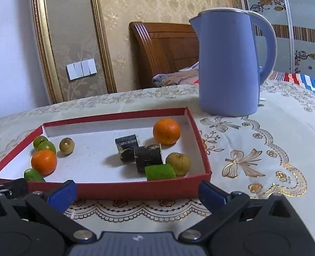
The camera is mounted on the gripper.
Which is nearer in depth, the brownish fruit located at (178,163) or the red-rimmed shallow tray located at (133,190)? The red-rimmed shallow tray.
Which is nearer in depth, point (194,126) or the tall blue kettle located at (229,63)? Point (194,126).
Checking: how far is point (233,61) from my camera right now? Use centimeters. Approximately 33.7 centimeters.
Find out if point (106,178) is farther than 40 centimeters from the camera no
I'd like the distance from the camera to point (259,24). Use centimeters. I'd estimate 32.8 centimeters.
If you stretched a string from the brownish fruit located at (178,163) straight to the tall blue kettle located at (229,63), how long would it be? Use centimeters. Somewhere around 24.8 centimeters.
